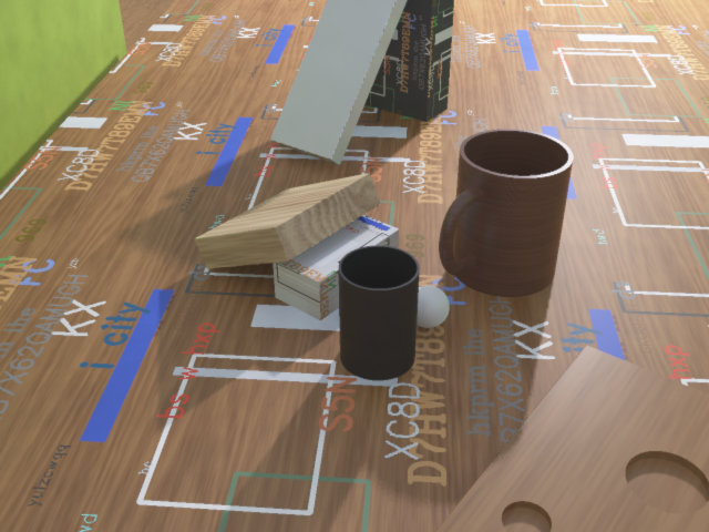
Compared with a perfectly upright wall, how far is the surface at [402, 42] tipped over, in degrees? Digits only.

0

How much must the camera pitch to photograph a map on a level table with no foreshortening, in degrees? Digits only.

56

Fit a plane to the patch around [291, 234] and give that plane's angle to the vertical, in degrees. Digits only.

26

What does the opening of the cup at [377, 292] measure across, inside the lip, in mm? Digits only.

47

